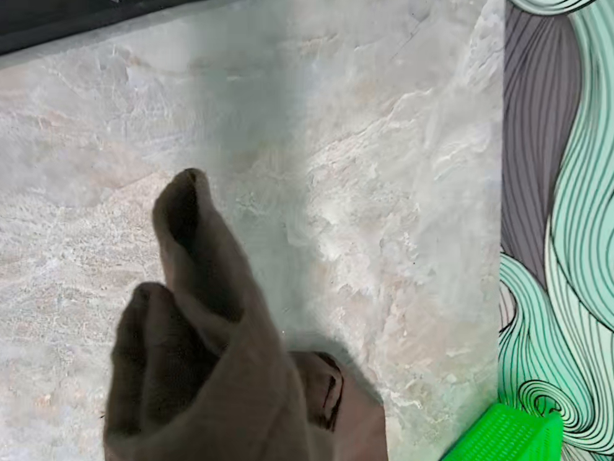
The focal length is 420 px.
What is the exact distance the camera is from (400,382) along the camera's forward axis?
0.57 m

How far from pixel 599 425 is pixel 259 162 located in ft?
2.29

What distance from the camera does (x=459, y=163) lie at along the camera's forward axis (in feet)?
1.70

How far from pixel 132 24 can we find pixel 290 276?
23.2 cm

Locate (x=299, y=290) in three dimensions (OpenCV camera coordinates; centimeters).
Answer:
(-0.8, 5.6, 41.2)

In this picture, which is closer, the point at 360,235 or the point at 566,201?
the point at 360,235

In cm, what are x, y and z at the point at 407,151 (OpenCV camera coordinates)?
(10.8, -7.9, 45.5)

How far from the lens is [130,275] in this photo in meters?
0.30

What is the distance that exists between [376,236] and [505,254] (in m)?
0.32

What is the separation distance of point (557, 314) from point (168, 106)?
0.64 meters

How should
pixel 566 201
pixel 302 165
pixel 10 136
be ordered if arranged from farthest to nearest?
pixel 566 201 → pixel 302 165 → pixel 10 136

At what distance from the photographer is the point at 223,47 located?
303mm

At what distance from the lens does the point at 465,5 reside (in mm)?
448

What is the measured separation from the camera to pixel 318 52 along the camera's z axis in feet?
1.16

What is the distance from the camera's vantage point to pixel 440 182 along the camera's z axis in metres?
0.50

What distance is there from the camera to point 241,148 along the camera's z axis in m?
0.33

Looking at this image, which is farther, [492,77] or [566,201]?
[566,201]

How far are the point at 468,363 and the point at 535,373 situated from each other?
0.15m

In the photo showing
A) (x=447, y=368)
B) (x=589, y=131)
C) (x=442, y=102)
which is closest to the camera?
(x=442, y=102)

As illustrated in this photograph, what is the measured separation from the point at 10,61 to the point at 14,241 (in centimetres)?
9.9

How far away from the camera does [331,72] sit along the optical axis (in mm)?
367

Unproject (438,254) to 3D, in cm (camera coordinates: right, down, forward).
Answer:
(16.8, 3.0, 54.2)

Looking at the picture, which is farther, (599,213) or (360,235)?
(599,213)
